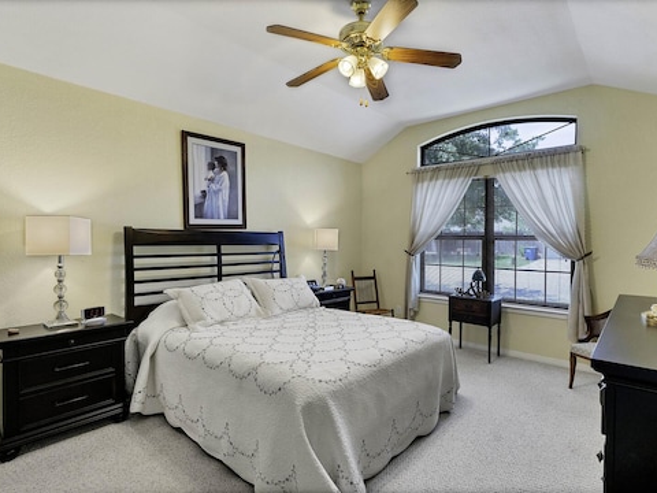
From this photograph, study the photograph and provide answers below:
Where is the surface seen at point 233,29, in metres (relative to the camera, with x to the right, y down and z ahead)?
(-0.73, -1.68, 2.90)

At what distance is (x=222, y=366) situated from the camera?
7.50 ft

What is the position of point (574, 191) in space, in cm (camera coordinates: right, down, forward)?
(255, -57, 373)

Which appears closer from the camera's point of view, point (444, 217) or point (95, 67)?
point (95, 67)

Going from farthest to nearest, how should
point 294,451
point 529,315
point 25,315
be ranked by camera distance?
point 529,315 → point 25,315 → point 294,451

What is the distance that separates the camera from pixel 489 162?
169 inches

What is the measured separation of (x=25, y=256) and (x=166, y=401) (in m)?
1.48

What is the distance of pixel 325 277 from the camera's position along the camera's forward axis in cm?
486

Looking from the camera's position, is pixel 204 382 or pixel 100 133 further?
pixel 100 133

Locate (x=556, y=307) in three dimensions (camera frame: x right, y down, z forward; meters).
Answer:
(2.54, 0.68, 4.01)

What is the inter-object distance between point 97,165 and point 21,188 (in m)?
0.54

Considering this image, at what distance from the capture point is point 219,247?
3853 mm

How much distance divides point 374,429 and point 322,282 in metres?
2.83

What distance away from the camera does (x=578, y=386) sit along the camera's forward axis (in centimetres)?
332

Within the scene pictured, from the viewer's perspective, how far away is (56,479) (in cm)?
216

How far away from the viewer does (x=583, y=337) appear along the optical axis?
11.9ft

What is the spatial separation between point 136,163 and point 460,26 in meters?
2.89

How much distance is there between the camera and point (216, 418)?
2265mm

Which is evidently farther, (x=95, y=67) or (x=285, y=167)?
(x=285, y=167)

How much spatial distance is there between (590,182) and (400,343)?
2.81 m

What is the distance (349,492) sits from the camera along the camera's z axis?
71.7 inches

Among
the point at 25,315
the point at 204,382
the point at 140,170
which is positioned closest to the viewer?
the point at 204,382

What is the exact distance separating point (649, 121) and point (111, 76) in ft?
15.5
